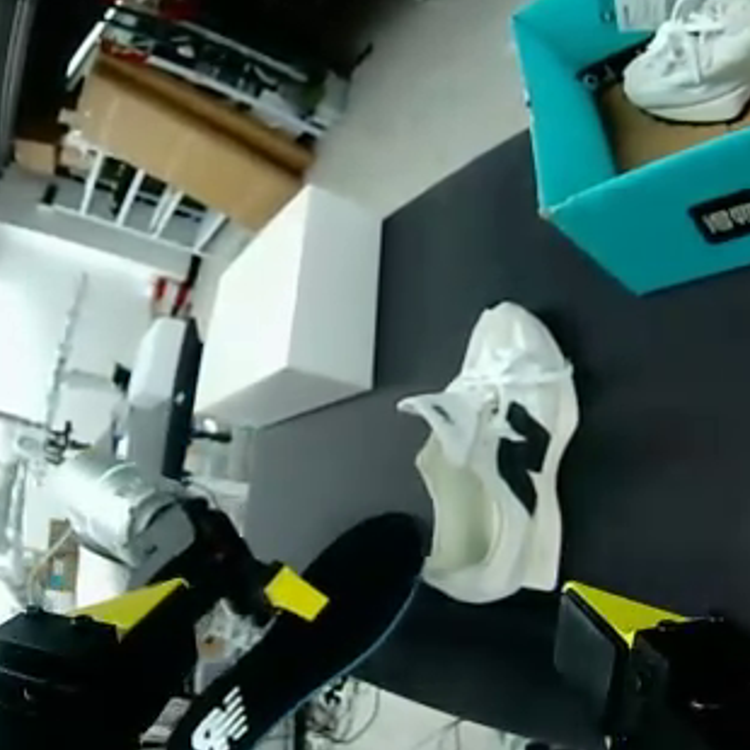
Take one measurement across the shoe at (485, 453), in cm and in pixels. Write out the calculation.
Physical size: about 13.9 cm
Edges: (417, 463), (566, 442)
Apparent size = sqrt((566 - 417)^2 + (463 - 442)^2) = 150 px
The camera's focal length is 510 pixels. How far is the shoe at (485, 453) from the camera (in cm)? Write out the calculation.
Distance from the camera = focal length * physical size / apparent size = 510 * 13.9 / 150 = 47.3 cm
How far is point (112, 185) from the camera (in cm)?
400.7
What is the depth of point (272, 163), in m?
3.21
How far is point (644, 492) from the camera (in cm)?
38.5
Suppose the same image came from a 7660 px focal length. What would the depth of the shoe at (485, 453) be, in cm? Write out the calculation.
Distance from the camera = focal length * physical size / apparent size = 7660 * 13.9 / 150 = 709.8 cm
